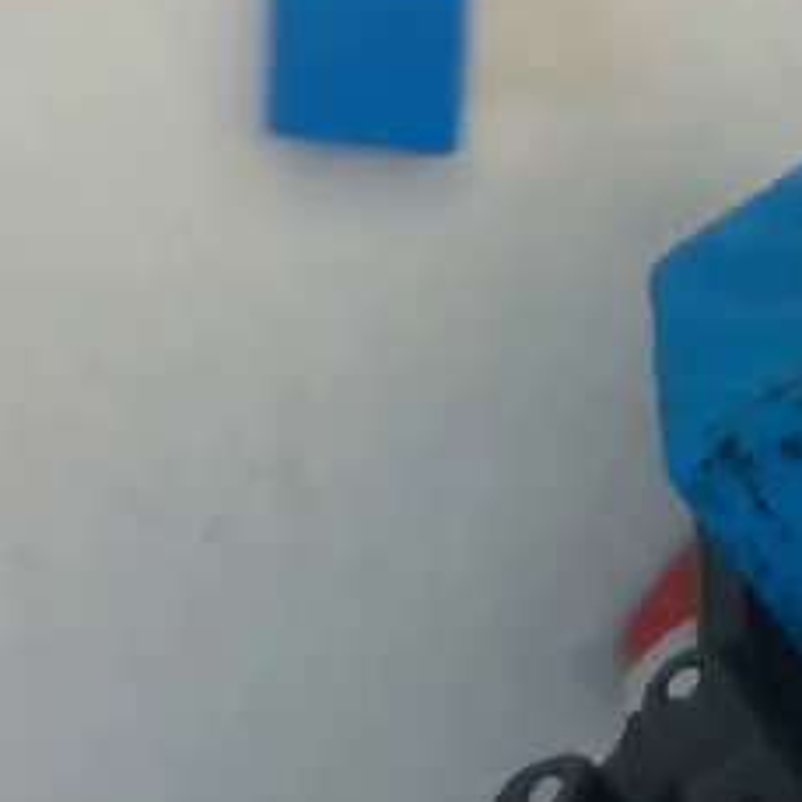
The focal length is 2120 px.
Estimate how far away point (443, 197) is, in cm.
34.4
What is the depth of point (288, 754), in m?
0.396
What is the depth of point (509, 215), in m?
0.347
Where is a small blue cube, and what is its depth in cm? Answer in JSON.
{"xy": [362, 22], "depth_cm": 30.1}
